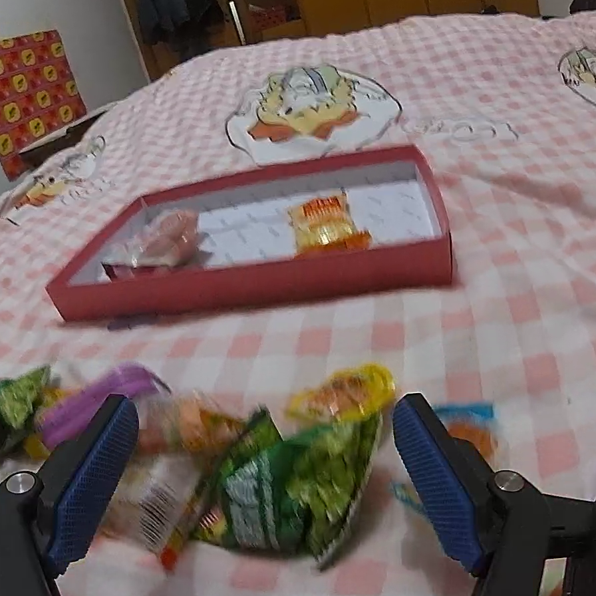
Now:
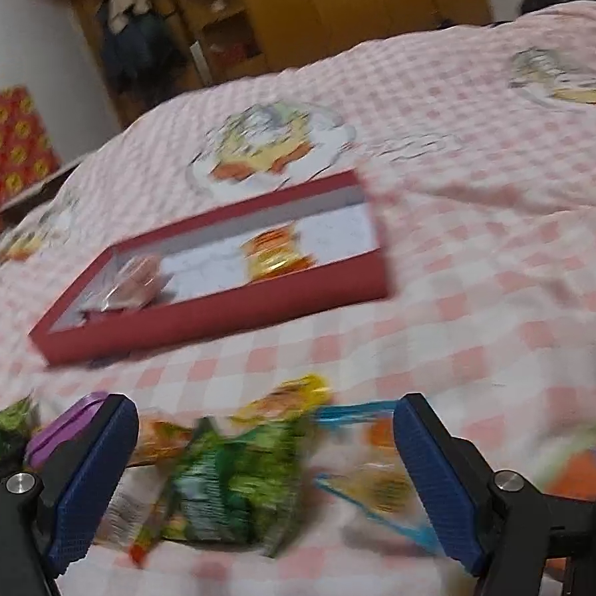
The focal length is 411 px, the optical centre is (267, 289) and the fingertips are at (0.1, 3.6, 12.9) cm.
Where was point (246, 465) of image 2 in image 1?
[306, 468]
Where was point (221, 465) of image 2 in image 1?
[277, 467]
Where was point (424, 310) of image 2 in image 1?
[493, 308]
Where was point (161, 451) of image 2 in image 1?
[206, 443]
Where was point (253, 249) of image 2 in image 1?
[301, 217]
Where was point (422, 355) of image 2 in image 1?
[491, 357]
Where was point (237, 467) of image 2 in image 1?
[296, 470]
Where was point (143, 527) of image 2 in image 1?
[175, 527]
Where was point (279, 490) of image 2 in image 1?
[343, 499]
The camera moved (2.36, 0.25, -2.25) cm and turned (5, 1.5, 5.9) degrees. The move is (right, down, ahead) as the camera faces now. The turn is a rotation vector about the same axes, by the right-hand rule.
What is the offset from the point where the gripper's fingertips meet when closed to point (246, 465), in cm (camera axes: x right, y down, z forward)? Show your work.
Same point in image 1: (306, 468)
Lens distortion: large, but it has little effect on this depth
Without the rotation = (306, 468) rotated by (-5, -1.5, -5.9) degrees = (317, 507)
Disparity in x = 317 − 246 = 71 px
Pixels from centre = 317 − 267 = 50 px
Depth = (focal length × move right − pixels from centre × move ahead) / disparity = (411 × 2.36 − 50 × (-2.25)) / 71 = (969.96 − (-112.5)) / 71 = 1082.46 / 71 = 15.2 cm
Right of the camera ≈ -0.9 cm
Down from the camera ≈ 7.0 cm
Offset = (right, down, depth) − fingertips = (-0.9, 7.0, 15.2) − (0.1, 3.6, 12.9) = (-1.0, 3.4, 2.3) cm
Between the fingers? no
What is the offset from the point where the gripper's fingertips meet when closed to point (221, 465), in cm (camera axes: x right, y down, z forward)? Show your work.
Same point in image 1: (277, 467)
Lens distortion: too large to triangulate
Estimated depth ≈ 14.3 cm
Right of the camera ≈ -1.7 cm
Down from the camera ≈ 6.6 cm
Offset = (right, down, depth) − fingertips = (-1.7, 6.6, 14.3) − (0.1, 3.6, 12.9) = (-1.8, 3.0, 1.4) cm
Between the fingers? no
